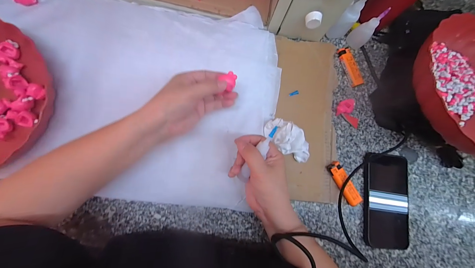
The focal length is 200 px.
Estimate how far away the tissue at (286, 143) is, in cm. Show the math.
Edges: (265, 123), (309, 155)
Physical span ≈ 9.3 cm
Apparent span = √((309 − 265)² + (155 − 123)²) = 54 px
Depth = focal length × physical span / apparent span = 200 × 9.3 / 54 = 34.4 cm
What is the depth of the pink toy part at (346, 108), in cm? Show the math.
Edges: (336, 106), (354, 106)
Physical span ≈ 3.4 cm
Apparent span = 354 − 336 = 18 px
Depth = focal length × physical span / apparent span = 200 × 3.4 / 18 = 37.8 cm
